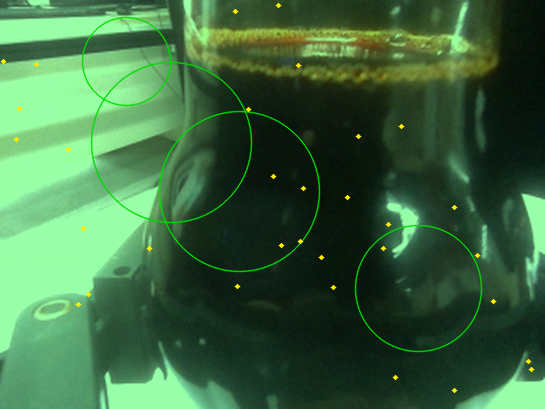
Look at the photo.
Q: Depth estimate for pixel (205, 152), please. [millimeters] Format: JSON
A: {"result_mm": 65}
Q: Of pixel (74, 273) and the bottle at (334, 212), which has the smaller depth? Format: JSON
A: {"result": "bottle at (334, 212)"}
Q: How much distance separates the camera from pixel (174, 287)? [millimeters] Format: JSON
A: {"result_mm": 68}
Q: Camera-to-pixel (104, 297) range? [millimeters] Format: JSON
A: {"result_mm": 72}
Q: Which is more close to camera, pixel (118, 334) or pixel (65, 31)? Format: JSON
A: {"result": "pixel (118, 334)"}
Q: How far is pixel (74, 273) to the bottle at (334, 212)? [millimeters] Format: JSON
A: {"result_mm": 302}
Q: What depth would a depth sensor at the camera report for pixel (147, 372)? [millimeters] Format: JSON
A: {"result_mm": 76}
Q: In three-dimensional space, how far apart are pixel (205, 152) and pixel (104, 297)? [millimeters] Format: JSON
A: {"result_mm": 35}
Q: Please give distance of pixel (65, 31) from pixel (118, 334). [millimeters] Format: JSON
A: {"result_mm": 1205}
